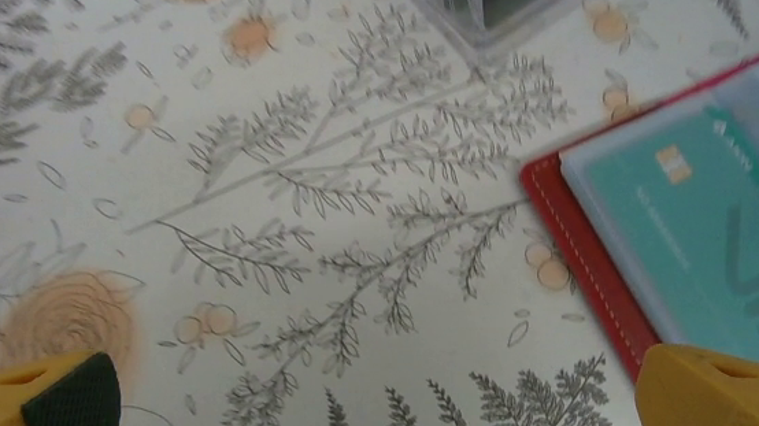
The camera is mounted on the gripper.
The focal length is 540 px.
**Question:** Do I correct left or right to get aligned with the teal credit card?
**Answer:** Right

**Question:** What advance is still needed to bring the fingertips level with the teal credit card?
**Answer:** 7.5cm

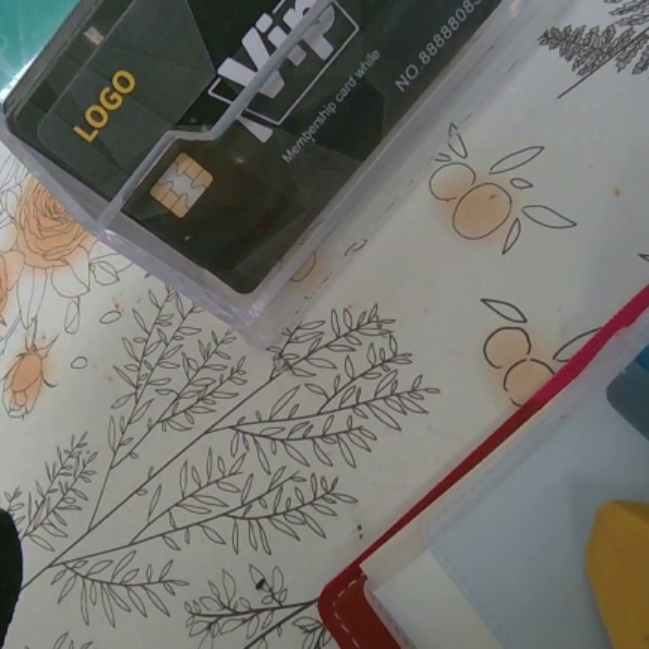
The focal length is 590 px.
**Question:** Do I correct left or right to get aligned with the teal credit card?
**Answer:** Left

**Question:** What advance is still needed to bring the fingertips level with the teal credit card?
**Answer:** 6.8cm

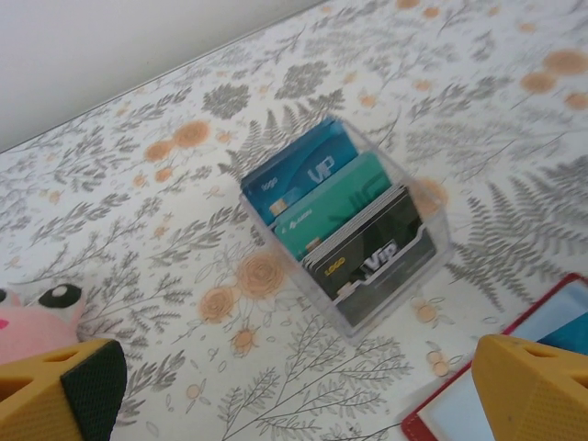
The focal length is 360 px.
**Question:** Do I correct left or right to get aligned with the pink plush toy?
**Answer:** Left

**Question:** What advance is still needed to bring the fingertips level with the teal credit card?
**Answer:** 17.0cm

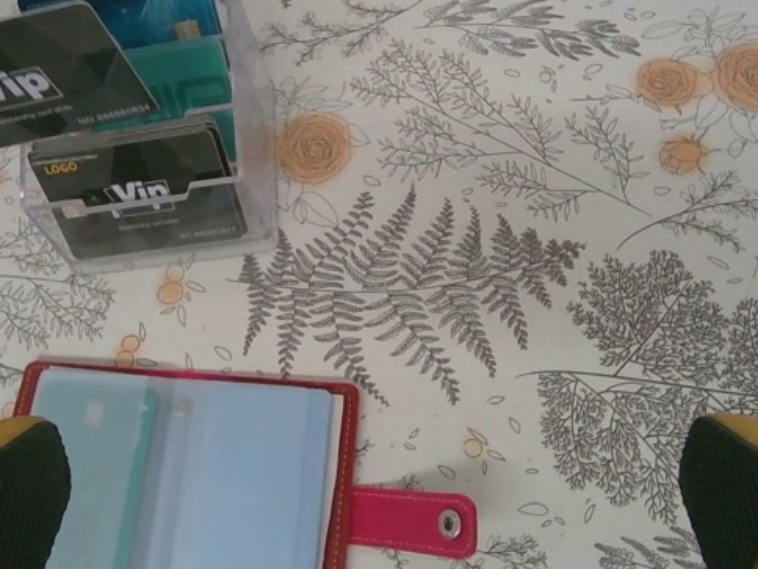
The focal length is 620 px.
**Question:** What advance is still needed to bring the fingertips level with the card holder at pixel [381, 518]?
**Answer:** 9.7cm

